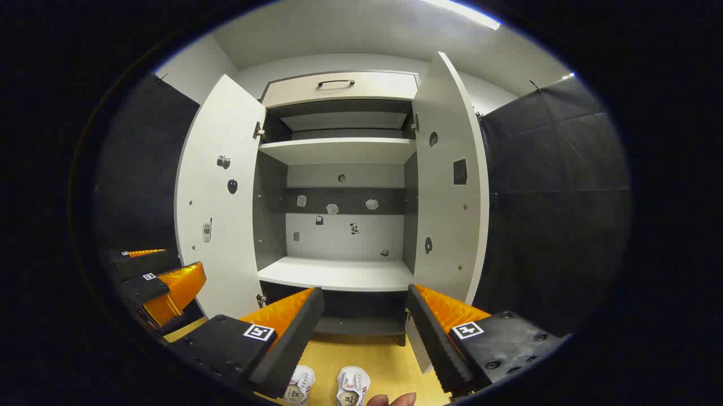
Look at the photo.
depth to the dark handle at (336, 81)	43.3 cm
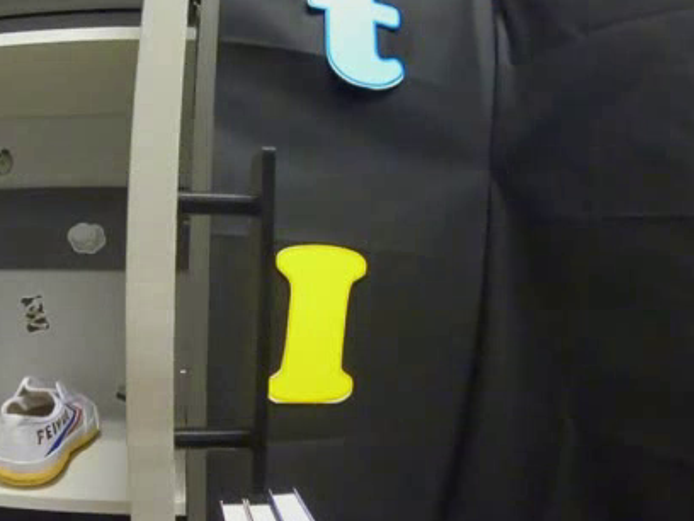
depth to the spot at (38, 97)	54.7 cm
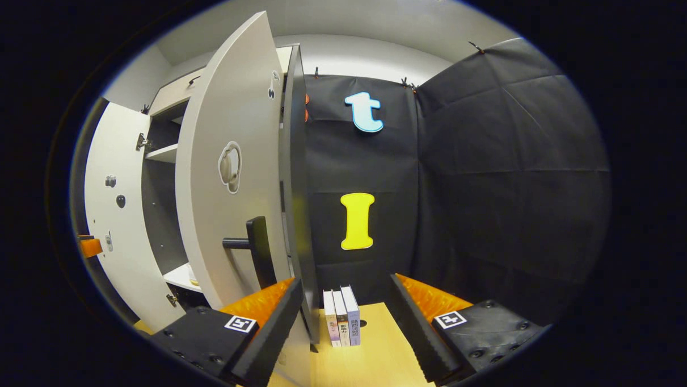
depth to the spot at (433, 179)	84.8 cm
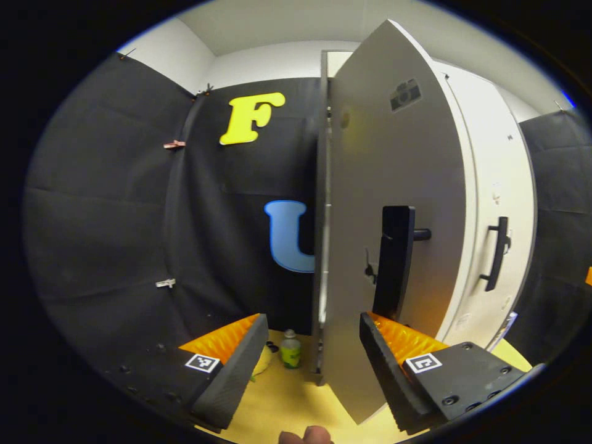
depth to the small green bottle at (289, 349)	49.1 cm
